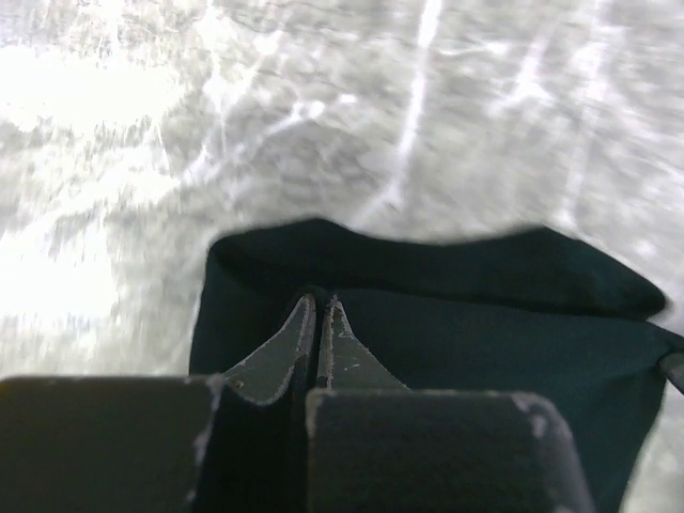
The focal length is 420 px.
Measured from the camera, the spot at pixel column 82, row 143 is 15 centimetres away.
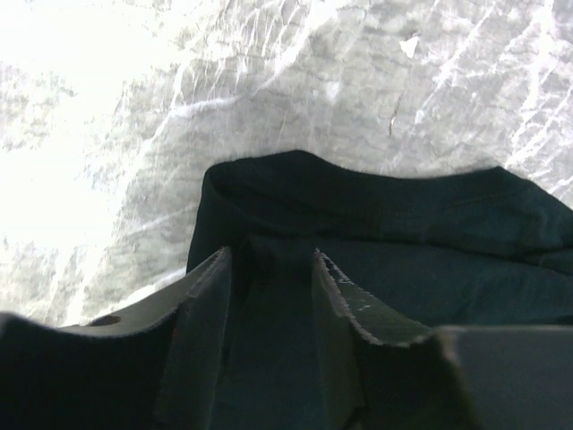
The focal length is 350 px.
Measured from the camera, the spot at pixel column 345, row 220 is 19 centimetres away.
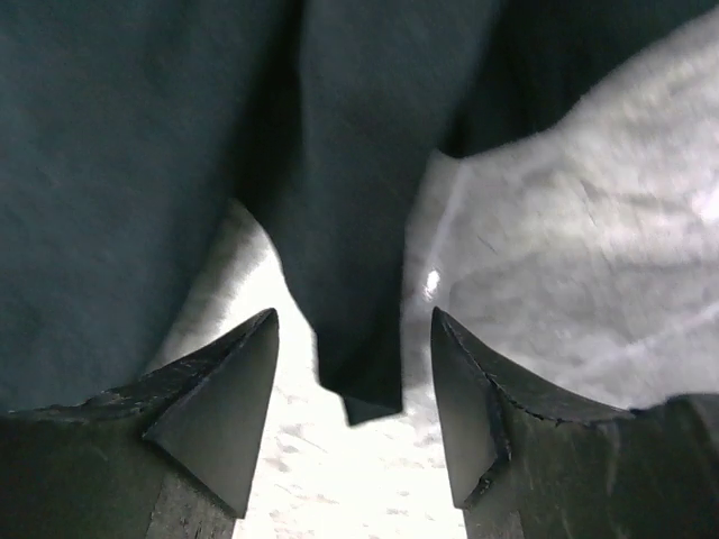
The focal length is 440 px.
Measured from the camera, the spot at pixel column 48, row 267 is 19 centimetres away.
